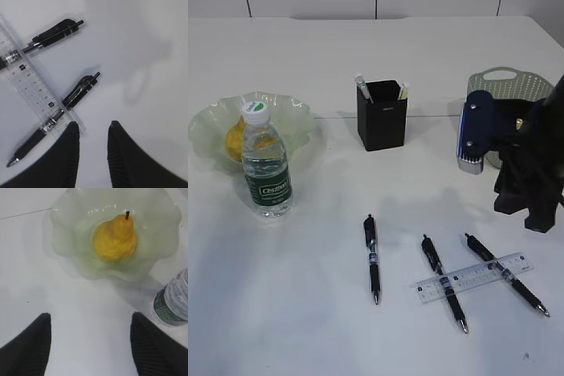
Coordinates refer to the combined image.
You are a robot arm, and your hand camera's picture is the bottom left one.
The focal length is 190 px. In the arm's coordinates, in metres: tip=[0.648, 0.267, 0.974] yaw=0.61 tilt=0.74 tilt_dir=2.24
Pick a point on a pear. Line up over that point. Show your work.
Pear: at (114, 237)
Where the gripper would land: (94, 341)
Offset right in the picture ≈ 0.030 m
Offset up in the picture ≈ 0.148 m
Picture right, in the arm's axes = (cos(yaw), sin(yaw)) = (cos(0.61), sin(0.61)) = (0.820, 0.573)
Picture up, in the arm's axes = (-sin(yaw), cos(yaw)) = (-0.573, 0.820)
Move = offset right · picture right + offset up · picture up = 0.030 · (0.820, 0.573) + 0.148 · (-0.573, 0.820) = (-0.060, 0.139) m
Goal = tip + move = (0.648, 0.267) + (-0.060, 0.139) = (0.588, 0.406) m
Length of the move = √((-0.060)² + 0.139²) = 0.151 m
Already lined up (within 0.02 m)? 0.151 ≥ 0.02, so no
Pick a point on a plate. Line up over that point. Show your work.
Plate: at (67, 239)
Where the gripper would land: (94, 341)
Offset right in the picture ≈ -0.050 m
Offset up in the picture ≈ 0.171 m
Picture right, in the arm's axes = (cos(yaw), sin(yaw)) = (cos(0.61), sin(0.61)) = (0.820, 0.573)
Picture up, in the arm's axes = (-sin(yaw), cos(yaw)) = (-0.573, 0.820)
Move = offset right · picture right + offset up · picture up = -0.050 · (0.820, 0.573) + 0.171 · (-0.573, 0.820) = (-0.139, 0.112) m
Goal = tip + move = (0.648, 0.267) + (-0.139, 0.112) = (0.509, 0.379) m
Length of the move = √((-0.139)² + 0.112²) = 0.179 m
Already lined up (within 0.02 m)? 0.179 ≥ 0.02, so no
